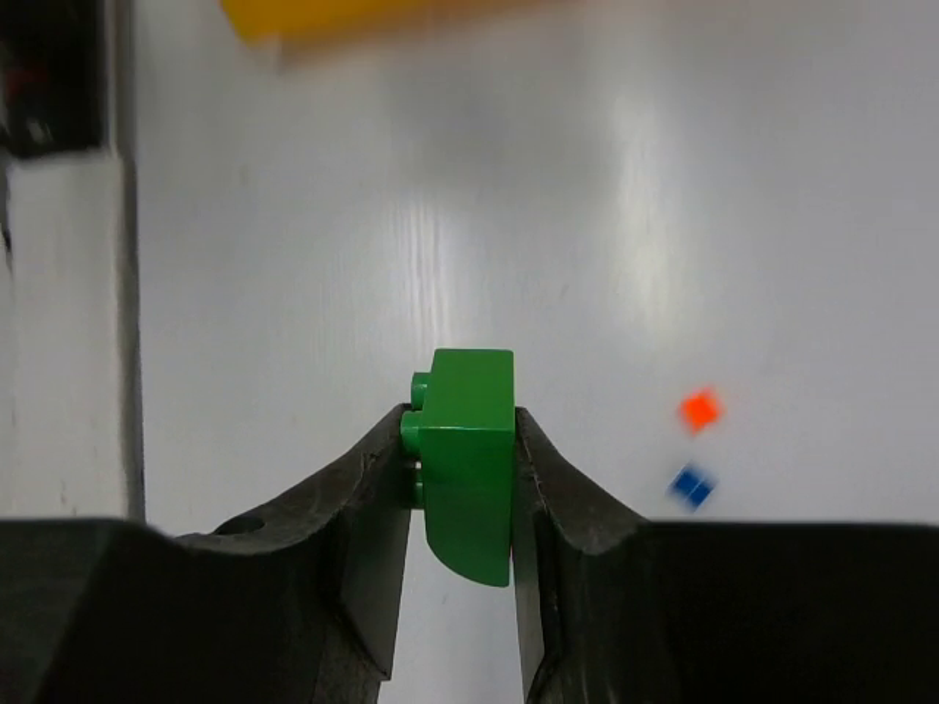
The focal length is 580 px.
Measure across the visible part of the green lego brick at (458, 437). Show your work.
Actual span: about 5.2 cm
Edges: (458, 349), (458, 572)
Span in the image = 572 - 349 = 223 px
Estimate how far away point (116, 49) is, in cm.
41.0
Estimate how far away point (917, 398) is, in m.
0.282
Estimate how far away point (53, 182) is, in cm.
40.5
